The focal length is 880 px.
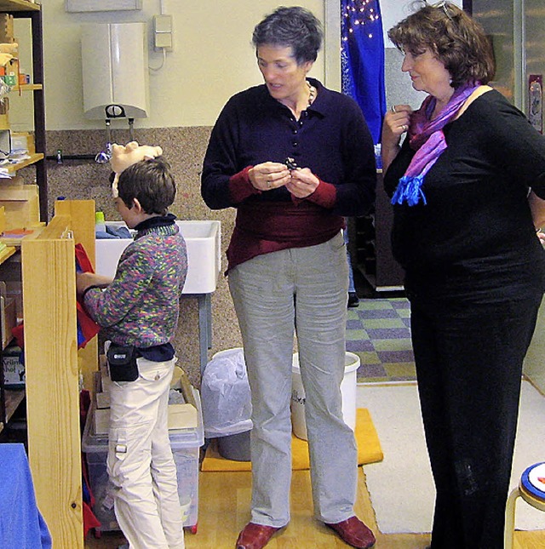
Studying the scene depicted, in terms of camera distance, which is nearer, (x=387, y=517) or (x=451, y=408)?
(x=451, y=408)

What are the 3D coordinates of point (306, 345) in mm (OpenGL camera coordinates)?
(97, -201, -2461)

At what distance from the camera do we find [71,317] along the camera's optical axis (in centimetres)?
206

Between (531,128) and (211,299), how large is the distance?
1722mm

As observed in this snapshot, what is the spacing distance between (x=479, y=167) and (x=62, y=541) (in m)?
1.35

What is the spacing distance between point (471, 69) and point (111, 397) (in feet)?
4.01

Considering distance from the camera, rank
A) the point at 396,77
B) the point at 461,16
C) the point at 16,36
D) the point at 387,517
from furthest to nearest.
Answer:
the point at 396,77 → the point at 16,36 → the point at 387,517 → the point at 461,16

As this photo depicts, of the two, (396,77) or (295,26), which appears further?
(396,77)

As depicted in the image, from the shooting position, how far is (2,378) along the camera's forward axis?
231 cm

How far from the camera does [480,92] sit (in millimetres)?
2020

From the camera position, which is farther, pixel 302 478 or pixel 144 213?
pixel 302 478

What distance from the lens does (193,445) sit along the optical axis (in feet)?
8.52

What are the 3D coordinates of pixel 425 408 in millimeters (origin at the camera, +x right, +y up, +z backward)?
(397, -350, -2279)

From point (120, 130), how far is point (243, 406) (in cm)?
116

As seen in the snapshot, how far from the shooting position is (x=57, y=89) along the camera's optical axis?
3336 mm

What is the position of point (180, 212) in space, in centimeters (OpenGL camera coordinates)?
(-36, 24, -338)

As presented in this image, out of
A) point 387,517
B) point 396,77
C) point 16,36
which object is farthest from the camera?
point 396,77

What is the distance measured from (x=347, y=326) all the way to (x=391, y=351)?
0.50 meters

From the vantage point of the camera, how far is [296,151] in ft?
7.66

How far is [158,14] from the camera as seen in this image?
10.8 feet

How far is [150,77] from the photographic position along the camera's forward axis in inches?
131

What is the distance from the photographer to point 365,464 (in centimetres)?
313

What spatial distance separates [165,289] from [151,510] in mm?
592
